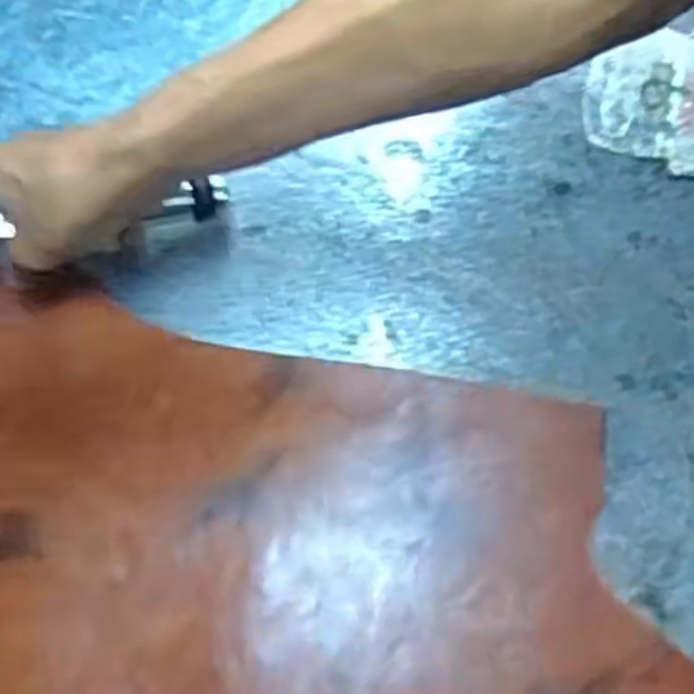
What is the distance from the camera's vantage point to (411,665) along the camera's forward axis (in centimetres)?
45.2

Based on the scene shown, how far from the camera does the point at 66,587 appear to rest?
48.2cm

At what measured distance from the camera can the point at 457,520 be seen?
0.469 m

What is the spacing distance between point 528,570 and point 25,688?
0.239m

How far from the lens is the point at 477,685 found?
446 mm

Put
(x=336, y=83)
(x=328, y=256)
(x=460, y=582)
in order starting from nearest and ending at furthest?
(x=336, y=83) → (x=460, y=582) → (x=328, y=256)

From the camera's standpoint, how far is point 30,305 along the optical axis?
1.660ft

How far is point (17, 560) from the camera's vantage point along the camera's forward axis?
1.606ft

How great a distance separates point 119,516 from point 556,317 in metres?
0.241

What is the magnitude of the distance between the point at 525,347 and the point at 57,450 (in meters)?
0.241

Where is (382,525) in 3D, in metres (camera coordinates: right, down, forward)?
(0.018, 0.086, 0.473)

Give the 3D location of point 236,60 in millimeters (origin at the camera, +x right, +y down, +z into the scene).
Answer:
(-46, -120, 397)

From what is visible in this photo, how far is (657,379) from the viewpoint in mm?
478

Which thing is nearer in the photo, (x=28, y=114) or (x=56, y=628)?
(x=56, y=628)

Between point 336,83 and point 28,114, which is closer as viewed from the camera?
point 336,83

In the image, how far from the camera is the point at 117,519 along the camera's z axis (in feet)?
1.601

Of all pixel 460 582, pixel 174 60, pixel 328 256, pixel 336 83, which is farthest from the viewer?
pixel 174 60

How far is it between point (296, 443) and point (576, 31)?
0.795 feet

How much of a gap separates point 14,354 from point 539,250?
0.276 meters

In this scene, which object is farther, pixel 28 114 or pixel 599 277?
pixel 28 114

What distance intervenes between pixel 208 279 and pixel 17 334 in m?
0.099

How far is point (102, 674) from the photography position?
46.8 cm

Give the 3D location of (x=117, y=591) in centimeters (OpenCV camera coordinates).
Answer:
(-10.8, 11.5, 47.9)
